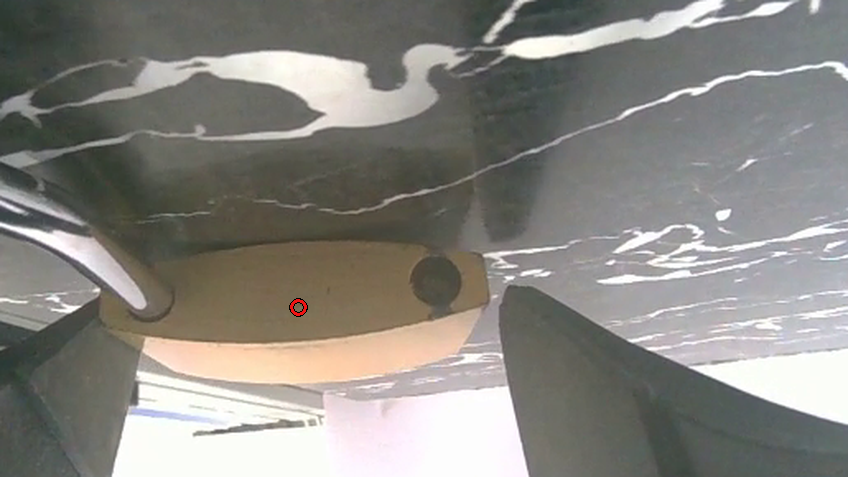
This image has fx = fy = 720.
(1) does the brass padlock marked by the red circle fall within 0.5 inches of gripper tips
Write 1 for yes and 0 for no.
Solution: 0
